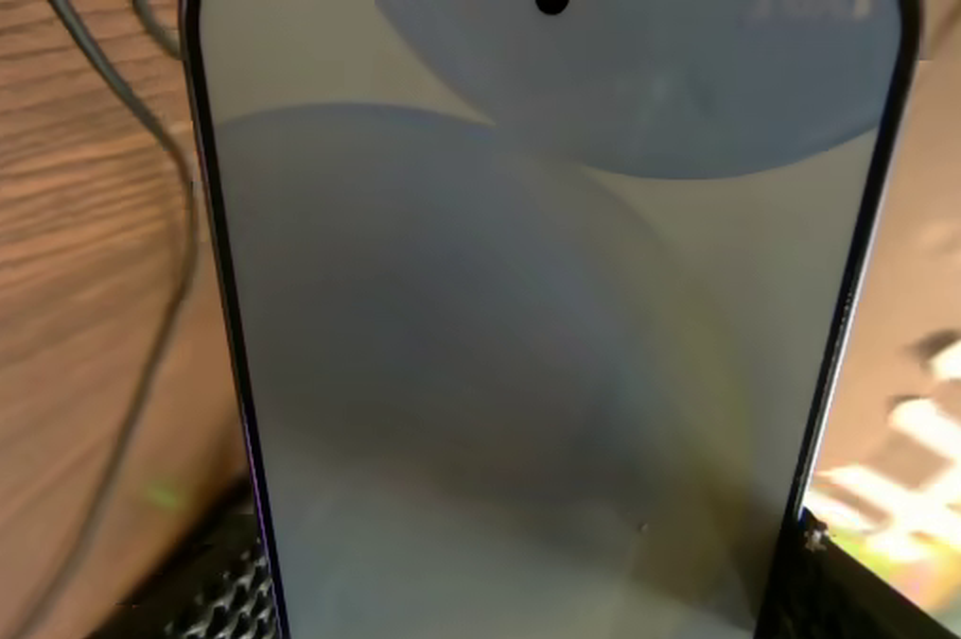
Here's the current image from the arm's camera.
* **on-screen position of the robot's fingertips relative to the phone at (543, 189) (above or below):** Below.
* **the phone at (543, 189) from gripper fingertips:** 2.2 inches.
